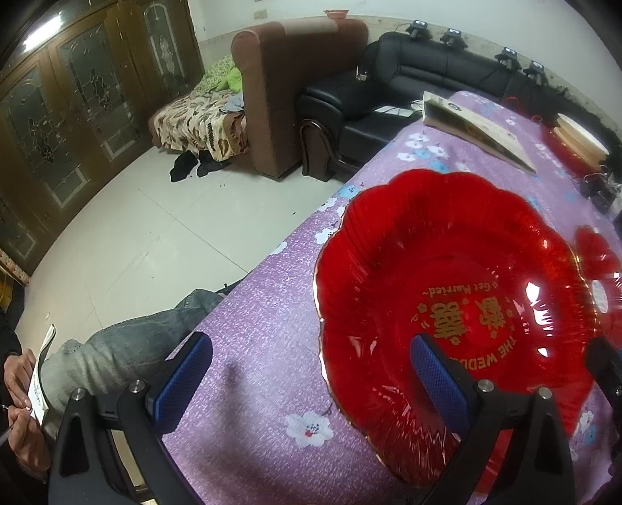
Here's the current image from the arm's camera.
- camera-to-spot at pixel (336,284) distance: 11.9 centimetres
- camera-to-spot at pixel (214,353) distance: 13.1 centimetres
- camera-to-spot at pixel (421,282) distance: 15.2 centimetres
